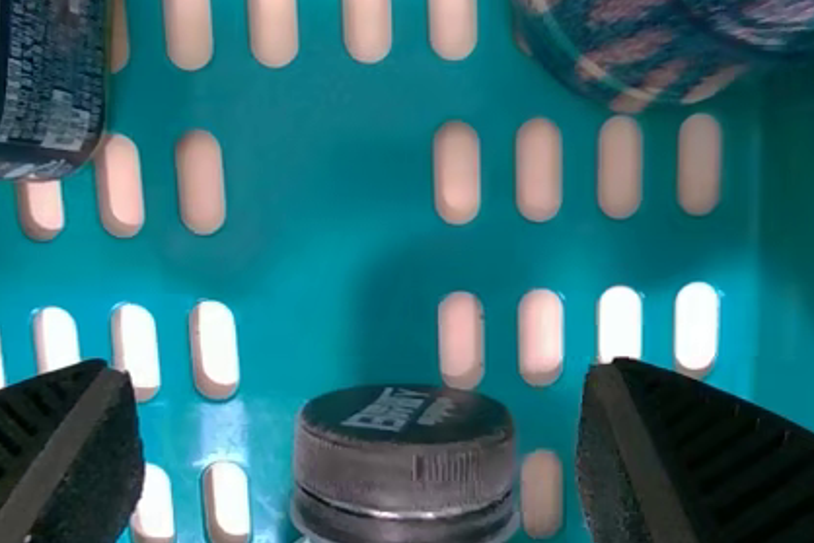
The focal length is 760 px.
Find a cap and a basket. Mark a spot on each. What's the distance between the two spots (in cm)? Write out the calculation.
Cap: at (404, 466), depth: about 11.9 cm
Basket: at (300, 226), depth: about 16.8 cm
Difference in the image plane: about 4.9 cm
Depth difference = 16.8 - 11.9 = 4.9 cm
Total distance = sqrt(difference in the image plane^2 + depth difference^2) = sqrt(4.9^2 + 4.9^2) = 6.9 cm
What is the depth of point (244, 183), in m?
0.166
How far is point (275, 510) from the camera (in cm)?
17.9
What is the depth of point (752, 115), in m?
0.165
